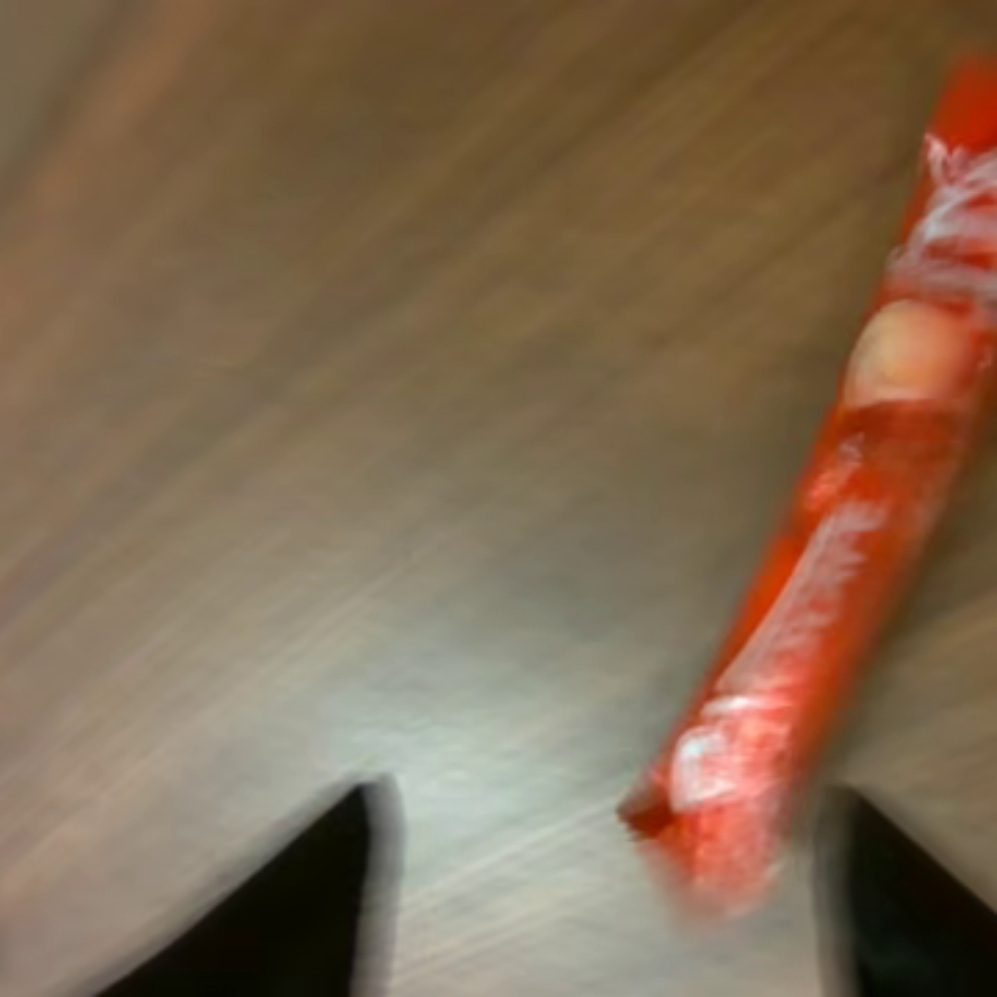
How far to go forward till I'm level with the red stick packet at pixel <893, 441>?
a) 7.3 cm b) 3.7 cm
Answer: a
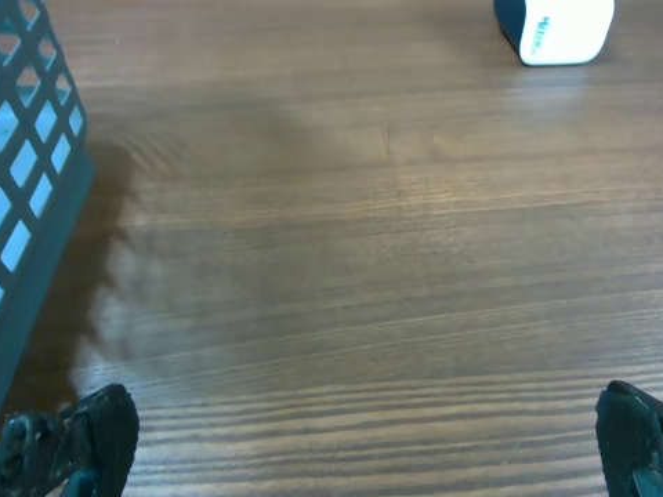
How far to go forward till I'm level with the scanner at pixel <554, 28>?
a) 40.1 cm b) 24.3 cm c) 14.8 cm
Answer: a
